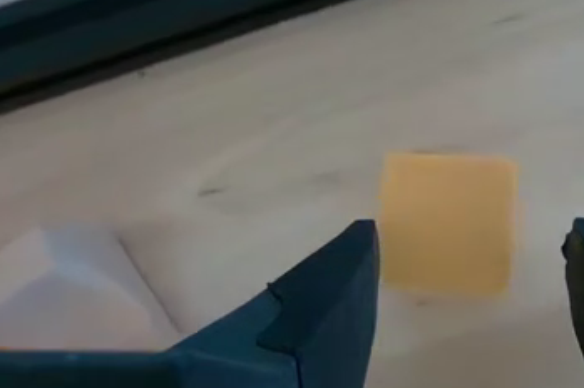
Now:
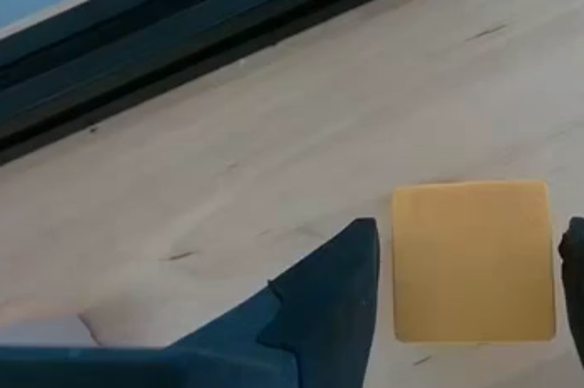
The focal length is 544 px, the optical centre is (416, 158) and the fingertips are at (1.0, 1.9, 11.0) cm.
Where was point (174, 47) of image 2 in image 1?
[221, 6]
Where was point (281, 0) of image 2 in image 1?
out of view
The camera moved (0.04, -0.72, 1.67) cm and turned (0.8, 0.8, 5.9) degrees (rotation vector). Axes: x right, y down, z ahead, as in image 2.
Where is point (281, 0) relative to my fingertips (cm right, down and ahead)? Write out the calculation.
Same point in image 1: out of view, so can't triangulate
Depth ≈ 13.5 cm
Right of the camera = (x - centre x) · depth / focal length = (281 - 416) · 13.5 / 544 = -3.4 cm
Down from the camera = (y - centre y) · depth / focal length = (0 - 158) · 13.5 / 544 = -3.9 cm
From the fingertips = (right, down, depth) - fingertips = (-3.4, -3.9, 13.5) - (1.0, 1.9, 11.0) = (-4.4, -5.8, 2.5) cm
Between the fingers? no
